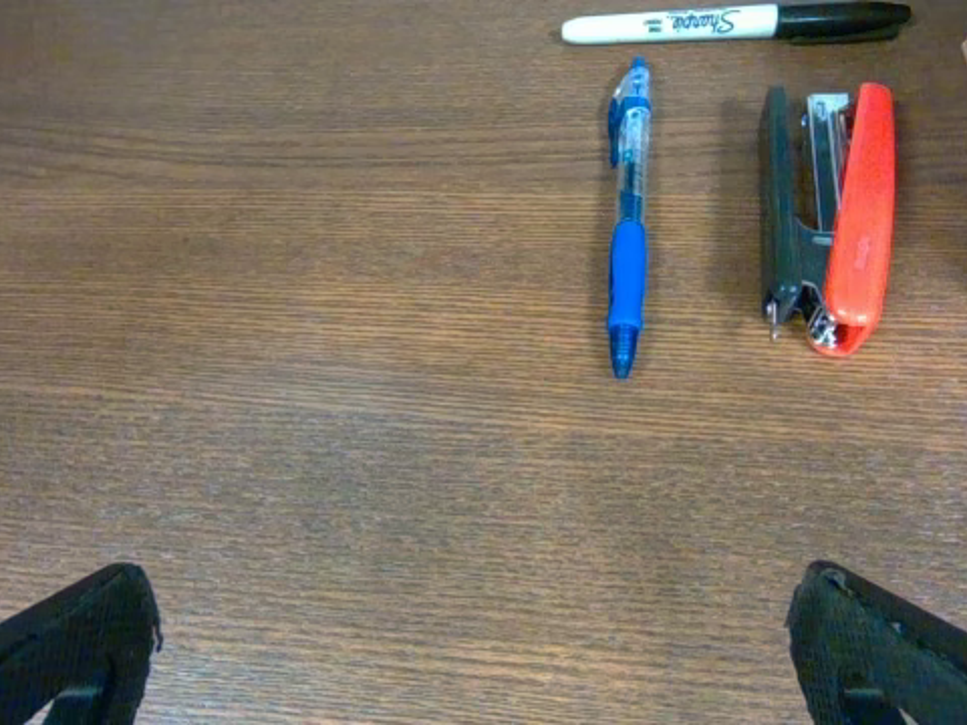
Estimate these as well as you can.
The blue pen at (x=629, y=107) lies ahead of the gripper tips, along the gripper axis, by 19.8 cm.
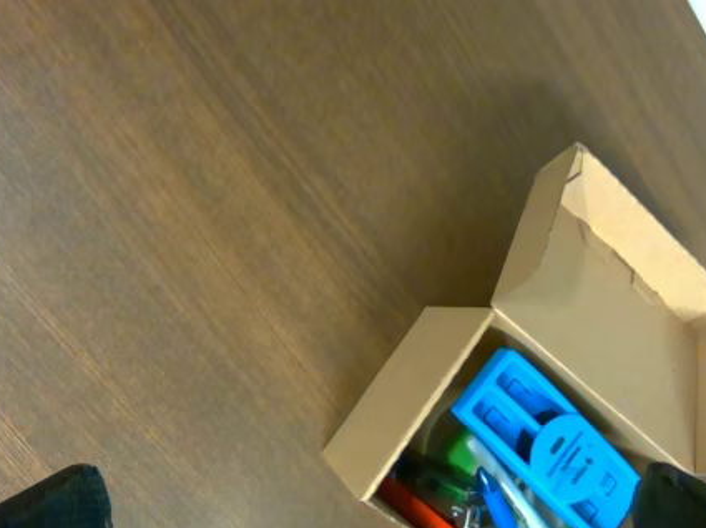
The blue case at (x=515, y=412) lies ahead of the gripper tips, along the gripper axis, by 18.9 cm.
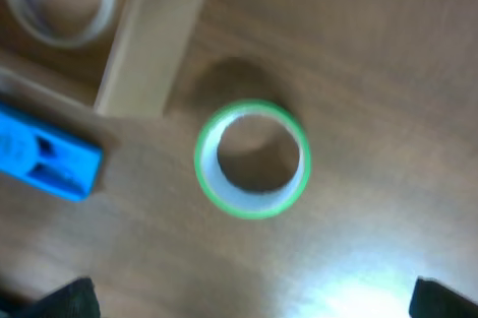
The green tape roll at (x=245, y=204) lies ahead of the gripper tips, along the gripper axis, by 17.7 cm.
